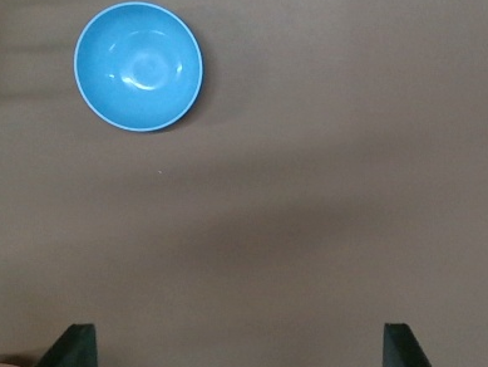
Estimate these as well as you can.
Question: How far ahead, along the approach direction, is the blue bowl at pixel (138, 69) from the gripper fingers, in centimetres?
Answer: 39.9

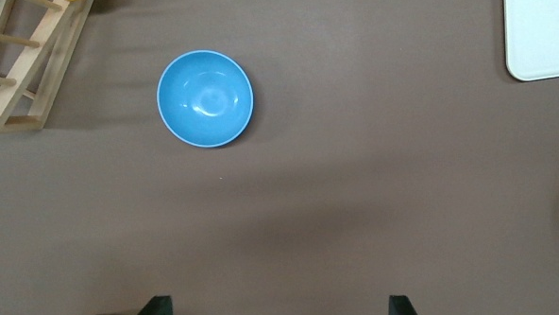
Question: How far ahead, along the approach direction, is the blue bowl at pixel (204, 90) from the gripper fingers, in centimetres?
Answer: 39.9

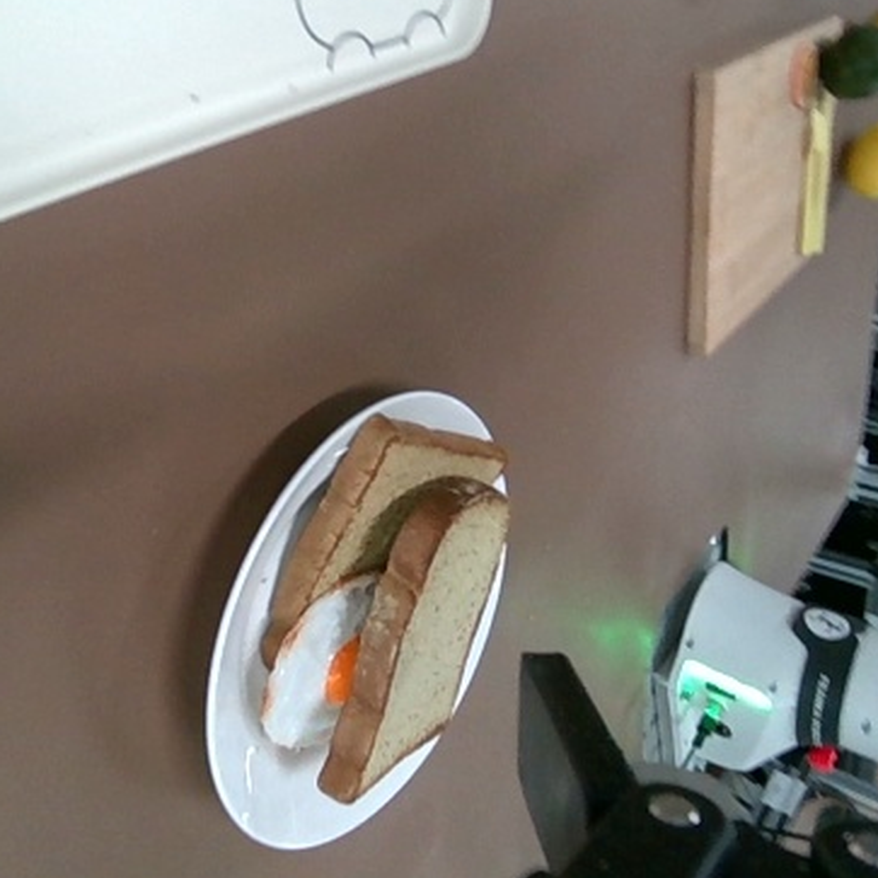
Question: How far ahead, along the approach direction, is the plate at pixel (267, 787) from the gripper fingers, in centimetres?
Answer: 25.2

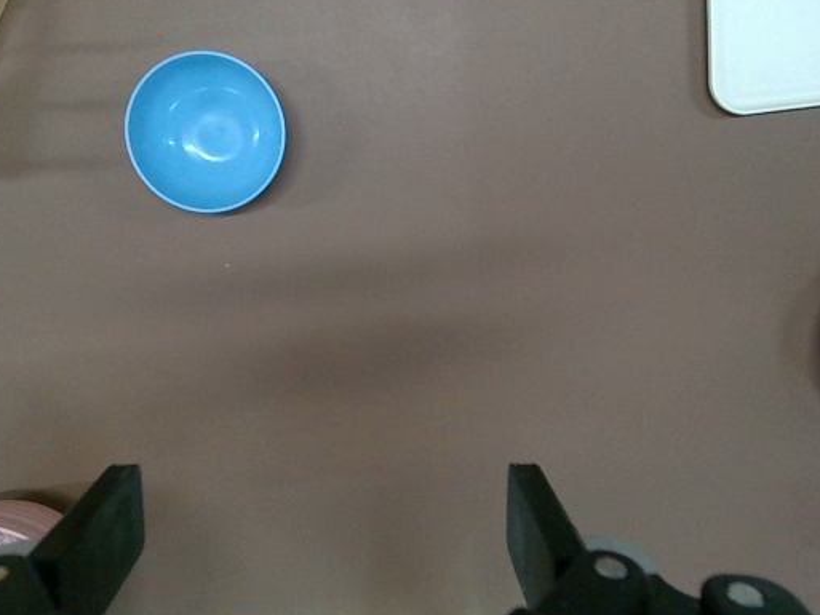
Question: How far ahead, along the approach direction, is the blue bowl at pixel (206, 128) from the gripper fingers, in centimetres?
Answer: 40.8

